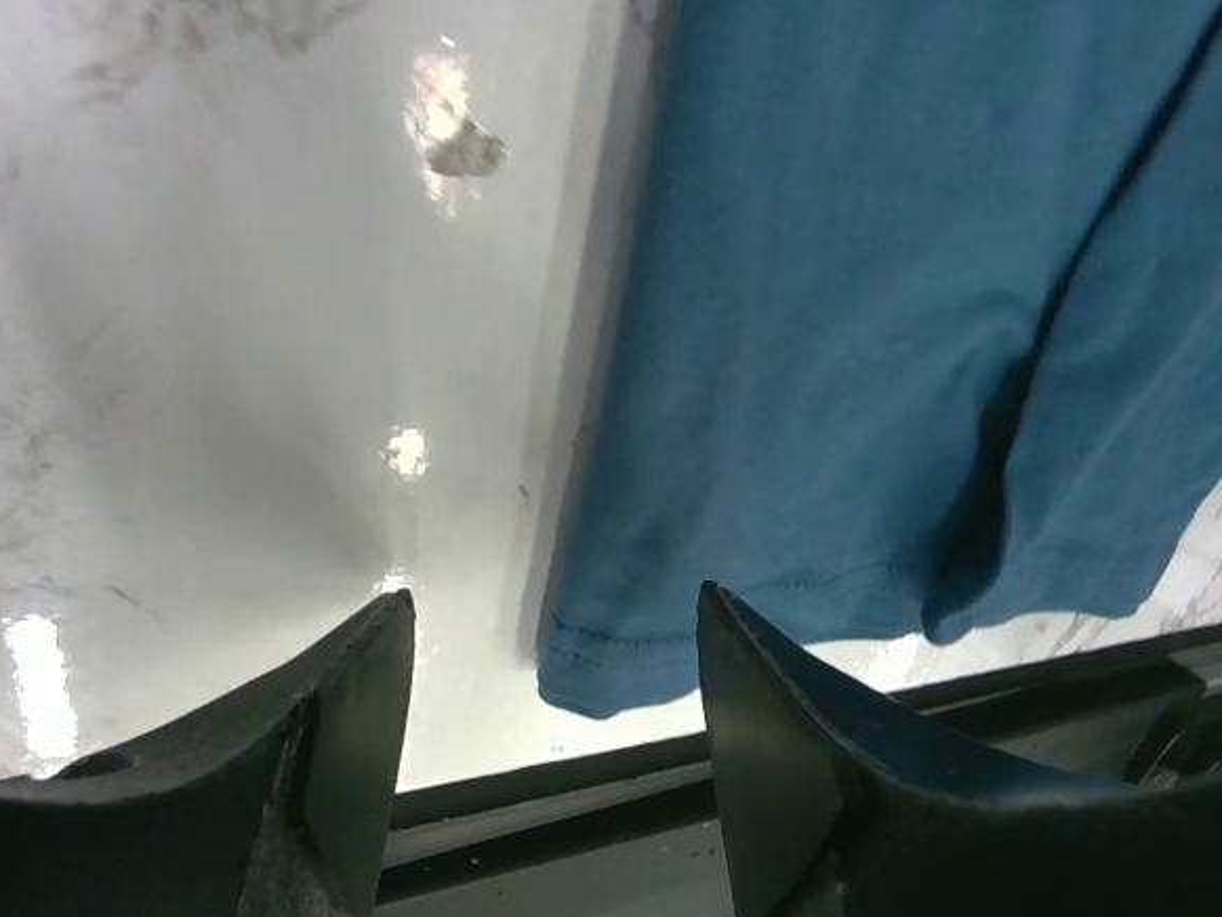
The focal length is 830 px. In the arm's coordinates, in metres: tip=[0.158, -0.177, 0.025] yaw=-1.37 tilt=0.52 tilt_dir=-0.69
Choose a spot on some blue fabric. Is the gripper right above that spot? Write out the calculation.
Blue fabric: at (915, 383)
Spot straight below the gripper: (513, 554)
Gap right in the picture ≈ 0.090 m
Gap up in the picture ≈ 0.023 m
Picture right, in the arm's axes = (cos(yaw), sin(yaw)) = (cos(-1.37), sin(-1.37)) = (0.199, -0.980)
Picture up, in the arm's axes = (-sin(yaw), cos(yaw)) = (0.980, 0.199)
Move = gap right * picture right + gap up * picture up = 0.090 * (0.199, -0.980) + 0.023 * (0.980, 0.199) = (0.040, -0.084) m
Target = tip + move = (0.158, -0.177) + (0.040, -0.084) = (0.198, -0.261) m
Distance to move = sqrt(0.040^2 + (-0.084)^2) = 0.093 m
Lined up (within 0.02 m)? 0.093 >= 0.02, so no
